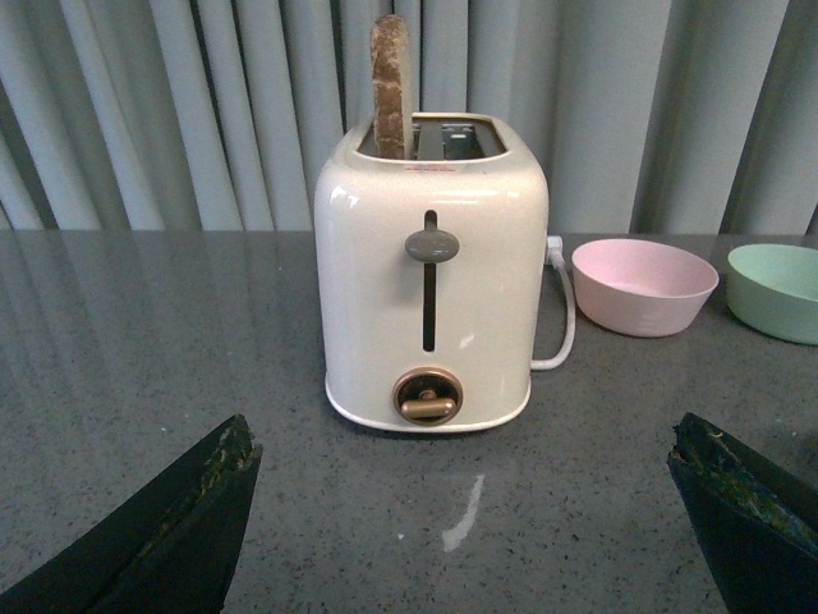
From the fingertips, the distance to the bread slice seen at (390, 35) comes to 27.2 cm.
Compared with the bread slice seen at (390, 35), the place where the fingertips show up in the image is lower.
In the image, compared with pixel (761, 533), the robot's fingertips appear higher.
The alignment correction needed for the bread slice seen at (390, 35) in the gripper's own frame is 1.9 cm to the left and 6.2 cm up.
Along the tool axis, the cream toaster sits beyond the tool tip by 13.4 cm.
